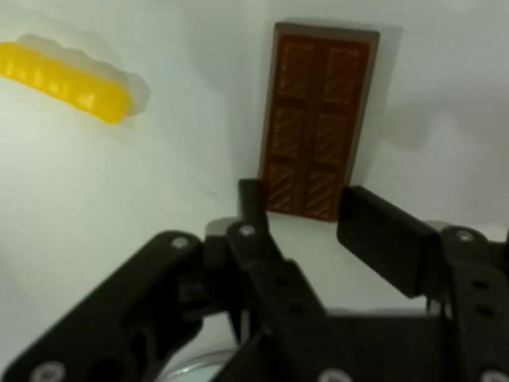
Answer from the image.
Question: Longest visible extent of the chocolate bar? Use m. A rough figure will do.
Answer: 0.06 metres.

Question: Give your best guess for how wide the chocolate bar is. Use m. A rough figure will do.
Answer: 0.03 metres.

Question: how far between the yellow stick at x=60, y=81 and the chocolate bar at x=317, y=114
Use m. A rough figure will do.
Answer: 0.09 metres.

